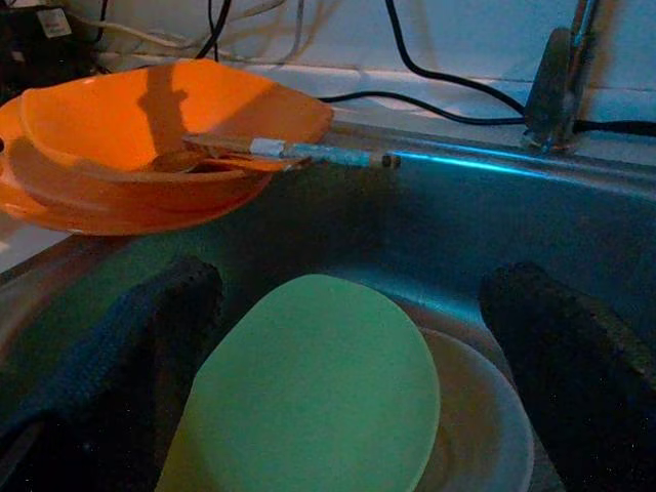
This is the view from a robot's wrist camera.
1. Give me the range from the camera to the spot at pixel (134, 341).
6.5 cm
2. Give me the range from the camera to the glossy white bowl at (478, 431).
28.7 cm
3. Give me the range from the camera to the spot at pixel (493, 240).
35.8 cm
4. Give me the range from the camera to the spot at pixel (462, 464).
27.6 cm
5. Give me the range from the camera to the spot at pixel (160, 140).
33.2 cm
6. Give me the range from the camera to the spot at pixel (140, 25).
56.7 cm
